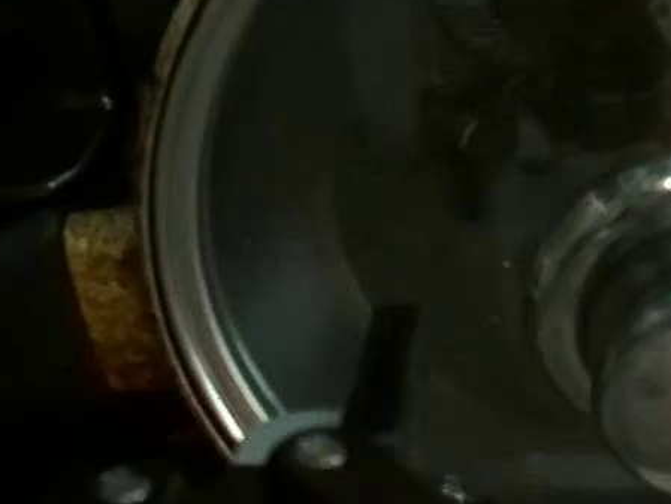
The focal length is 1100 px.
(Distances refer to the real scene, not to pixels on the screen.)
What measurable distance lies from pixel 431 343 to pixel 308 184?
0.140 ft

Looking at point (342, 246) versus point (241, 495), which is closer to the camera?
point (241, 495)

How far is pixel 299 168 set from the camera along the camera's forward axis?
8.11 inches

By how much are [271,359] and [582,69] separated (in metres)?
0.08

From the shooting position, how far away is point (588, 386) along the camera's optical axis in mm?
187

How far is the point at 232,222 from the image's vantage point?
0.21m

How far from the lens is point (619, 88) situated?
0.19 m

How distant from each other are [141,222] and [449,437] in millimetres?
81

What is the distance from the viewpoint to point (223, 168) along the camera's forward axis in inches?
8.01

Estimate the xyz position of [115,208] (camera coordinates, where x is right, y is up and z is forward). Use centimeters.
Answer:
(-4.7, 1.0, 25.2)

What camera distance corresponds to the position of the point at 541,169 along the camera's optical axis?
20.2cm

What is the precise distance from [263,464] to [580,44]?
0.345ft

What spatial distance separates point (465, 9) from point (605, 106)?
31 mm

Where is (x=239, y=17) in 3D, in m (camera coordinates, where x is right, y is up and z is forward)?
(-0.015, 0.039, 0.184)

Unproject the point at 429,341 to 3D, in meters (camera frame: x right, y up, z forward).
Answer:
(0.019, -0.018, 0.224)

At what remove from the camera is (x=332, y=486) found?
0.365 feet

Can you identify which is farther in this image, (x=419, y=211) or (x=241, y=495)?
(x=419, y=211)

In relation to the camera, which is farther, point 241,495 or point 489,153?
point 489,153

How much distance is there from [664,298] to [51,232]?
0.469ft

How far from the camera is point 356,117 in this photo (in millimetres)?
201

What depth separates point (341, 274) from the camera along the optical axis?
21.7 centimetres
